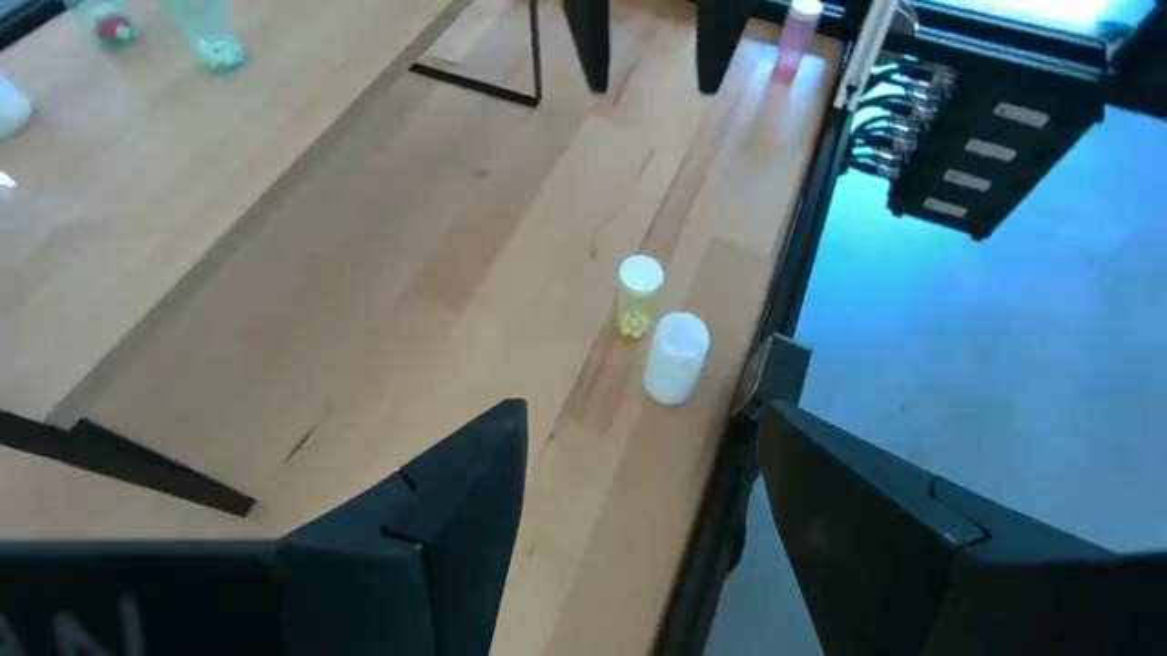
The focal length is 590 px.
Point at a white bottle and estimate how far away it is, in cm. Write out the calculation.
Pixel: (679, 356)
Opposite edges: (649, 349), (701, 366)
Span in pixels = √((701 − 649)² + (366 − 349)²) = 55 px
Real span ≈ 3.1 cm
Distance from the camera = focal length × real span / span in pixels = 590 × 3.1 / 55 = 33.3 cm
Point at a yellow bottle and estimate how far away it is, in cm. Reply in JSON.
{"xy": [637, 297], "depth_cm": 35.6}
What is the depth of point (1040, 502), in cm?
116.6
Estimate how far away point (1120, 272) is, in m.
1.475
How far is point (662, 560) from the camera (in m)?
0.330
